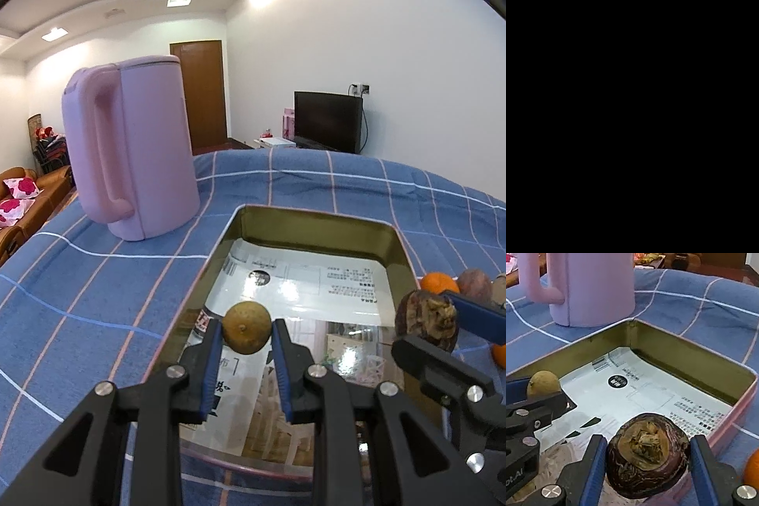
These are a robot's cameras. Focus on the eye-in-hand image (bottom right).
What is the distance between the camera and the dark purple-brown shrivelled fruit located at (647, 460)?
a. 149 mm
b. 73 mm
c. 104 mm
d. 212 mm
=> c. 104 mm
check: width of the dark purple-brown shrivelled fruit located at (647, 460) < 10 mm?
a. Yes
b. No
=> b. No
